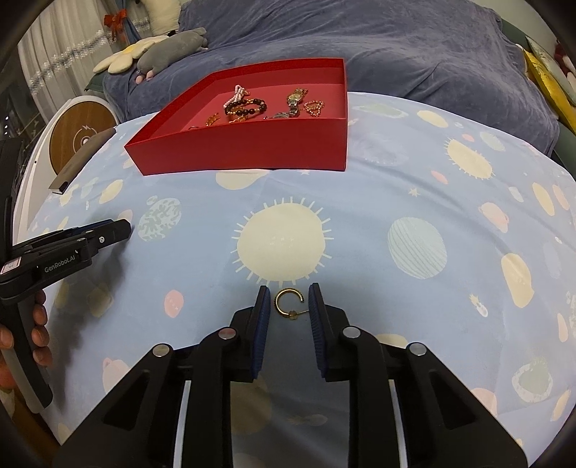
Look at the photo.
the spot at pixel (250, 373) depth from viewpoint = 6.6cm
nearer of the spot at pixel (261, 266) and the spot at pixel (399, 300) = The spot at pixel (399, 300)
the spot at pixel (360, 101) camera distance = 25.8cm
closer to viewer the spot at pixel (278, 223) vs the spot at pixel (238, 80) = The spot at pixel (278, 223)
